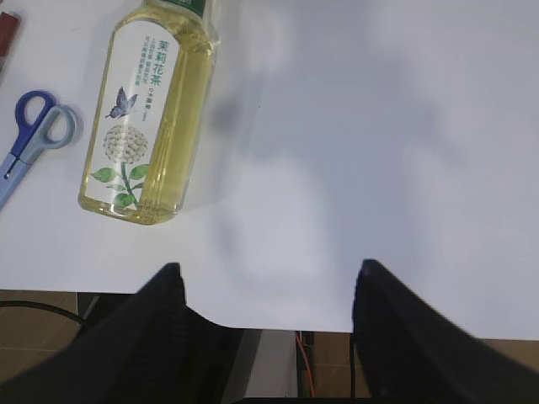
I need to know whether the blue scissors is less than 60 centimeters from the hand's fingertips. Answer: yes
How deep is the bottle relative to the fingertips, in the gripper's pointing direction? (Unit: cm) Answer: 16.2 centimeters
My fingers vs the bottle: how far apart, left to right? (Unit: cm) Answer: left 7.0 centimeters
